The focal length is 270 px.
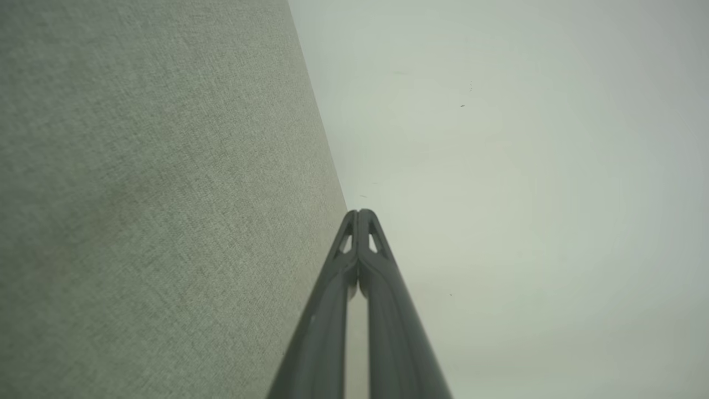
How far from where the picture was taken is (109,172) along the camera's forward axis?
12.5cm

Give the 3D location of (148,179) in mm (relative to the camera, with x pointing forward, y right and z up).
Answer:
(143, -113, 17)

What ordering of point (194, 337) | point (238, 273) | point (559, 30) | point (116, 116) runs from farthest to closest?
point (559, 30), point (238, 273), point (194, 337), point (116, 116)

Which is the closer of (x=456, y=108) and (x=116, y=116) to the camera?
(x=116, y=116)

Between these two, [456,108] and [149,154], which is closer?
[149,154]

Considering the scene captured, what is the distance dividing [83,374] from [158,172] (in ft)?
0.33

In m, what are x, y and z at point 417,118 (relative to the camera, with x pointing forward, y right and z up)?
(0.473, 0.108, 0.163)

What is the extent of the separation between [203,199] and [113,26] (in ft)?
0.34

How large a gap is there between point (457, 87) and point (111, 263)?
48.5 centimetres

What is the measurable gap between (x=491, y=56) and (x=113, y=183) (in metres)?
0.50

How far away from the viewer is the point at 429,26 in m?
0.41

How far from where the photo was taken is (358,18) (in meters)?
0.42

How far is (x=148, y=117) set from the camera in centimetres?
14.6

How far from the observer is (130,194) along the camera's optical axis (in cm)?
13.3

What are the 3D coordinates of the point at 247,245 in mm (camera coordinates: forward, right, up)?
(213, -85, -27)

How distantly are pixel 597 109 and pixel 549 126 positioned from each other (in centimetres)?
7.7

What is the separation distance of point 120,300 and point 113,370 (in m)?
0.03

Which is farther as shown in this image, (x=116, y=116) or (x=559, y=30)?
(x=559, y=30)

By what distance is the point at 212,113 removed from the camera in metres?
0.19

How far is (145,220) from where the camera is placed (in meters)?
0.14

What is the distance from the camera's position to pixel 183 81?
17.2 centimetres

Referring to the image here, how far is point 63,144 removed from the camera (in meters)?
0.11

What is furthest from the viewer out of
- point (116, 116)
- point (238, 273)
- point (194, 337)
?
point (238, 273)
